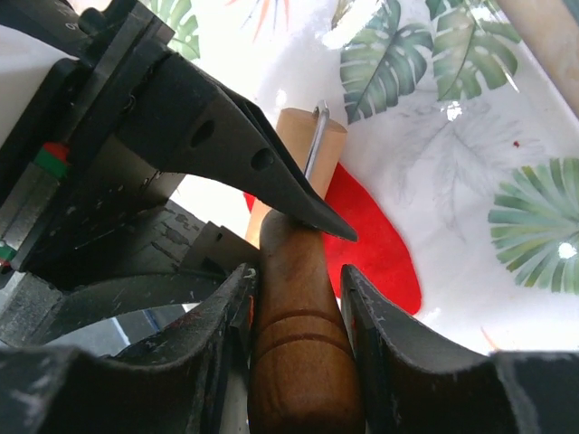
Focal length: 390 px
### If I'm looking through this camera, how far away is the point at (395,288)?
247 mm

### What's the range from the camera to the point at (216,393)?
75 mm

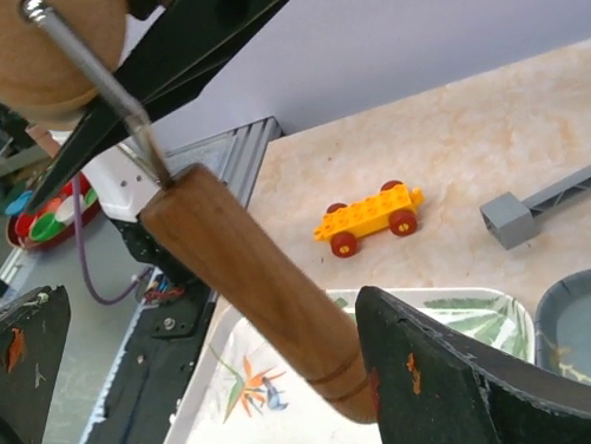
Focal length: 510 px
### If I'm looking through this camera, how far away is the point at (565,320)?
409 mm

### What's the range from the camera to the point at (337,132)?
727 mm

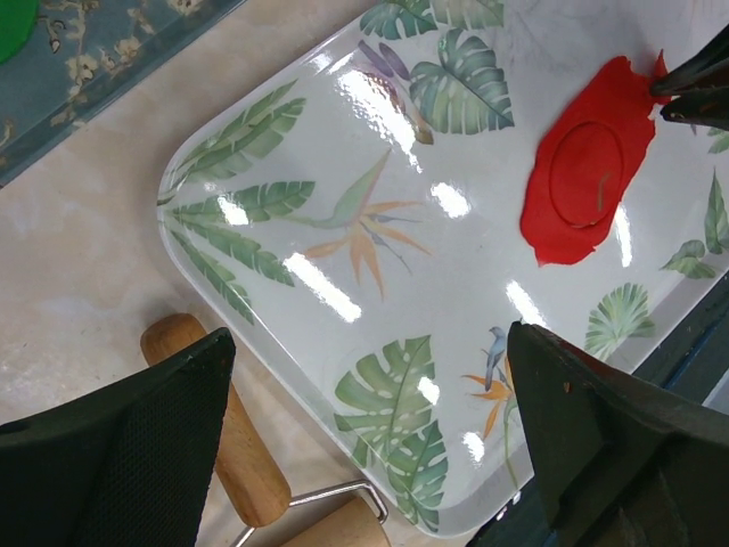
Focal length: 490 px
### If I'm looking through this camera, how far away is the point at (537,180)?
302 mm

### What's the range from the camera to the point at (718,378)?
440 mm

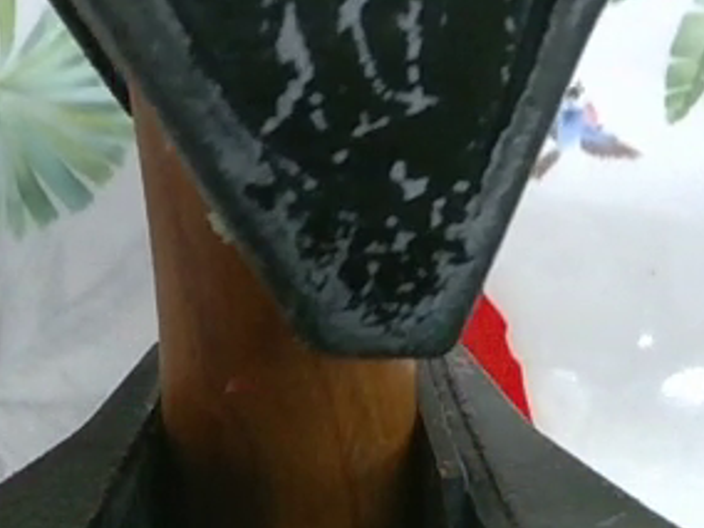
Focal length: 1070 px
### If I'm looking through this camera, how far away is the point at (244,425)?
102 mm

### What's the range from the camera to the point at (628,90)?
308 mm

